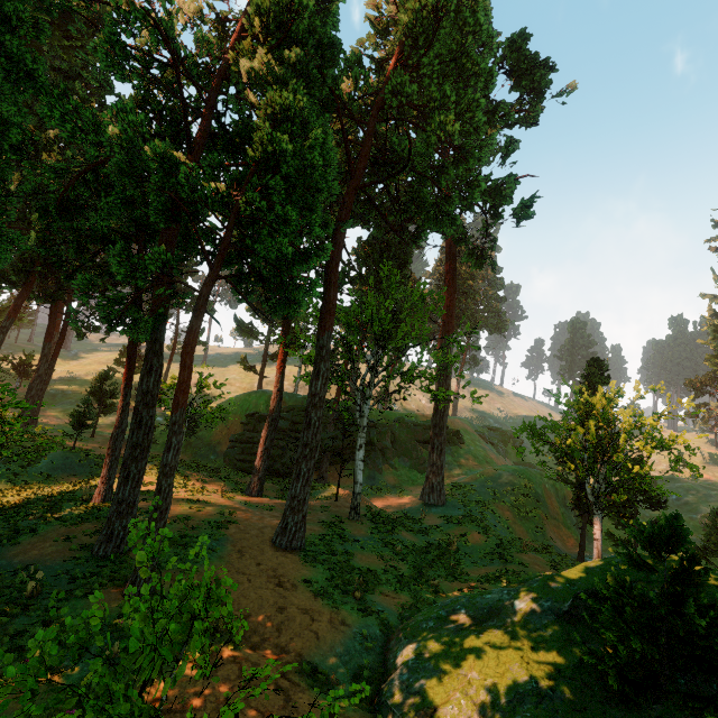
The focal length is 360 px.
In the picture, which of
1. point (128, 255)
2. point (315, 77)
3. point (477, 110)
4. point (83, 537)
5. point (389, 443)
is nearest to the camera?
point (128, 255)

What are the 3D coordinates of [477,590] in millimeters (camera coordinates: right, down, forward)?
(5177, 10133, 15703)

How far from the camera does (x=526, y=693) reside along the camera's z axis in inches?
317

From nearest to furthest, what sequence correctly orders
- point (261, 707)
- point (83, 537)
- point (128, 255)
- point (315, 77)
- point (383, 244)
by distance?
point (261, 707) → point (128, 255) → point (83, 537) → point (315, 77) → point (383, 244)

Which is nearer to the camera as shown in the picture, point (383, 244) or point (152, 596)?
point (152, 596)

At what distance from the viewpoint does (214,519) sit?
58.9 ft

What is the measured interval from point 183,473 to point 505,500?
26.8m

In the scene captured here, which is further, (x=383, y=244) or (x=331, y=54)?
(x=383, y=244)

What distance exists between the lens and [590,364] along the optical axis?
30234mm

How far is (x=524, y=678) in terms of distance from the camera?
8.41 m

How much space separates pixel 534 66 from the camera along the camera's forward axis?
26.2 metres

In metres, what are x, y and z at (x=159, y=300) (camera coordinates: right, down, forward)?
(-8.42, -2.49, 15.19)

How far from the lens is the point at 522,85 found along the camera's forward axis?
2711cm

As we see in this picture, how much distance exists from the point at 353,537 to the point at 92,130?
22.3 meters

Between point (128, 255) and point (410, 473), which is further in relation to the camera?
point (410, 473)

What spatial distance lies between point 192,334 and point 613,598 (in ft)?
47.9

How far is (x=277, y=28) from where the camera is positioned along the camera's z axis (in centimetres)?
1691

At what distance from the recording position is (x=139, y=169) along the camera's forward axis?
47.0 feet

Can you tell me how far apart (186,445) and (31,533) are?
21.5 meters

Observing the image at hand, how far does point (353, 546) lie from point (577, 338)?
244 ft

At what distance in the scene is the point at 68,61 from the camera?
1299 inches

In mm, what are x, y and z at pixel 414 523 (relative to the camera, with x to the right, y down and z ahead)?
(3952, 11696, 25547)

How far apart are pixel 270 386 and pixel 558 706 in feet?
192
